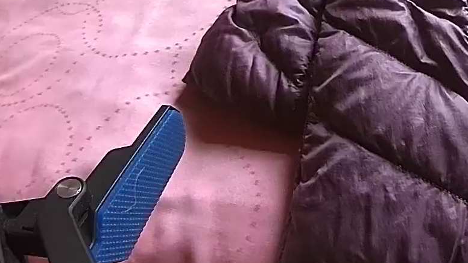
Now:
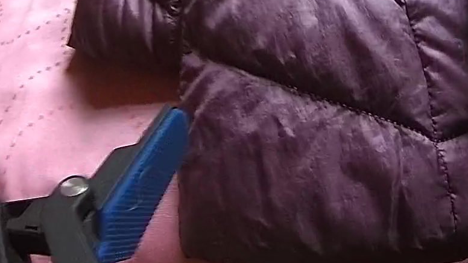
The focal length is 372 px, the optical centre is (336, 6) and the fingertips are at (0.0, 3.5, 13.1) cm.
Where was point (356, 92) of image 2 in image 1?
[443, 176]
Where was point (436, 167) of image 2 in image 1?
out of view
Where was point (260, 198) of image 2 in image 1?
[362, 239]
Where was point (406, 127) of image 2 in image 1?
out of view
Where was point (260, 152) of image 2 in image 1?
[369, 208]
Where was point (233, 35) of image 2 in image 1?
[359, 120]
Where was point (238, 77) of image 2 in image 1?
[358, 151]
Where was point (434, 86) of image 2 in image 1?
out of view
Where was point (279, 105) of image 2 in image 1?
[387, 177]
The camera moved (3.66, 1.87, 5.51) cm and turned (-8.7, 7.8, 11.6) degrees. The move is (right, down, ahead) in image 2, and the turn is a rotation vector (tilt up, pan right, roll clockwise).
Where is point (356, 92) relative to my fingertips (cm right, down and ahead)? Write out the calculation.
In image 1: (443, 176)
Lens distortion: too large to triangulate
Depth by eye: about 13.0 cm
Right of the camera = (x - centre x) * depth / focal length = (356 - 336) * 13.0 / 372 = 0.7 cm
Down from the camera = (y - centre y) * depth / focal length = (92 - 6) * 13.0 / 372 = 3.0 cm
From the fingertips = (right, down, depth) - fingertips = (0.7, 3.0, 13.0) - (0.0, 3.5, 13.1) = (0.7, -0.5, -0.1) cm
Between the fingers? yes
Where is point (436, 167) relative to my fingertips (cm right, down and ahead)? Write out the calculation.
In image 1: out of view, so can't triangulate
Depth by eye: about 11.3 cm
Right of the camera: about 3.3 cm
Down from the camera: about 5.4 cm
From the fingertips = (right, down, depth) - fingertips = (3.3, 5.4, 11.3) - (0.0, 3.5, 13.1) = (3.3, 1.9, -1.8) cm
Between the fingers? maybe
